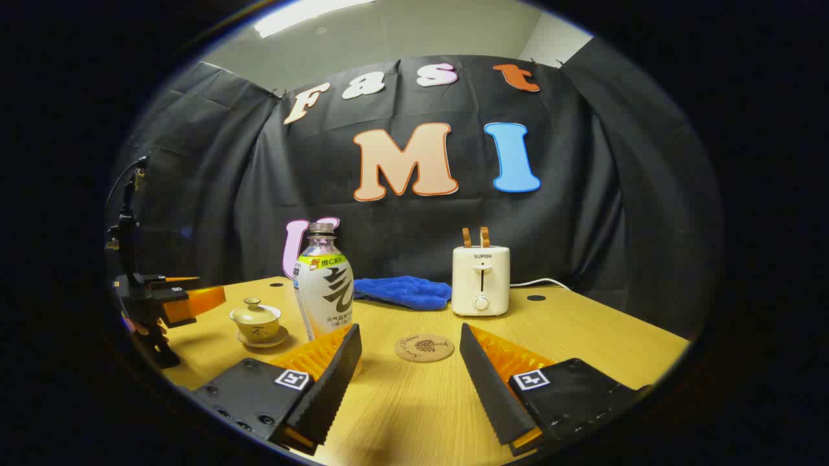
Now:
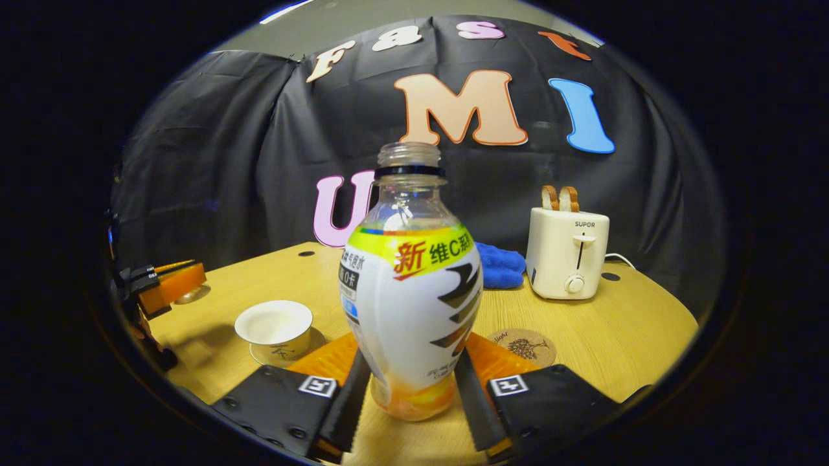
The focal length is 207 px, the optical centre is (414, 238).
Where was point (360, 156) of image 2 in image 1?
[322, 204]
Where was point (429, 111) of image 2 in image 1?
[378, 166]
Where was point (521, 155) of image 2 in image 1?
[452, 202]
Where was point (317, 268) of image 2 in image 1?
[285, 297]
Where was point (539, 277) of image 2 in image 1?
[453, 299]
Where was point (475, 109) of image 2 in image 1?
[416, 163]
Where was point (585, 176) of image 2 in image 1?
[509, 214]
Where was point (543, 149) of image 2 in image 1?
[472, 194]
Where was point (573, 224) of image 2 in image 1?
[472, 257]
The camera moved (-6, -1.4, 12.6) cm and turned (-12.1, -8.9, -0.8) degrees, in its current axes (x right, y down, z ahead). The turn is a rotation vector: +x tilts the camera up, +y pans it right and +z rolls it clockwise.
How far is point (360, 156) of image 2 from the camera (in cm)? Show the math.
Match in image 1: (322, 204)
Lens distortion: too large to triangulate
Depth ≈ 59.4 cm
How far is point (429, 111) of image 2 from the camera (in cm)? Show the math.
Match in image 1: (378, 166)
Lens distortion: too large to triangulate
Depth ≈ 49.6 cm
